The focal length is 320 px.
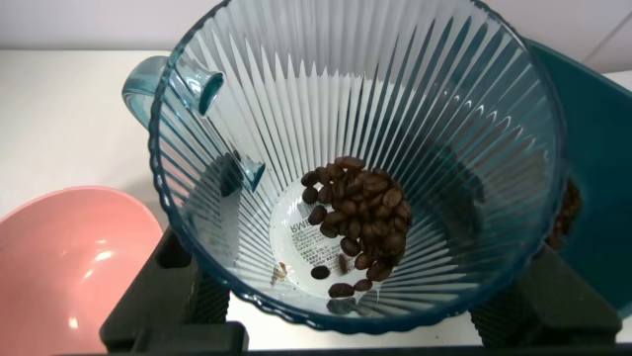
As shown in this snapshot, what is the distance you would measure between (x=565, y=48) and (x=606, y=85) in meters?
0.146

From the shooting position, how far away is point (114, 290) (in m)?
0.272

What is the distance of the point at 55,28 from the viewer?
1.284 ft

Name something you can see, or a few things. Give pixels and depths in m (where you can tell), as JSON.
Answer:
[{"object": "round pink bowl", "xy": [69, 258], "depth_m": 0.270}, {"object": "teal bowl", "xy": [592, 137], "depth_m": 0.271}, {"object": "cup", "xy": [426, 109]}]

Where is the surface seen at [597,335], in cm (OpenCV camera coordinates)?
(5.8, 3.2, 6.3)

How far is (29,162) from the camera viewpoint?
34.2cm

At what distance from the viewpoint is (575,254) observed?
25.2 centimetres

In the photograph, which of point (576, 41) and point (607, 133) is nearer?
point (607, 133)

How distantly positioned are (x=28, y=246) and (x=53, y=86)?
0.242 m

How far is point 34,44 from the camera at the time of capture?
41.5 centimetres

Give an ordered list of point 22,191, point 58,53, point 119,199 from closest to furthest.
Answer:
1. point 119,199
2. point 22,191
3. point 58,53

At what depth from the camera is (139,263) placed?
0.913 feet

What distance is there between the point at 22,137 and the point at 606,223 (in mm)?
576

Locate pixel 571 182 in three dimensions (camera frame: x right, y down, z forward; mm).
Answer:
(238, 5, 287)

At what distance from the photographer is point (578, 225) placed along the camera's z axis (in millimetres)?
269

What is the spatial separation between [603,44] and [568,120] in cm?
17.2

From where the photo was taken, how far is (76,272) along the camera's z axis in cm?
27.3

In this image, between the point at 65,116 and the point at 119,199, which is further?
the point at 65,116
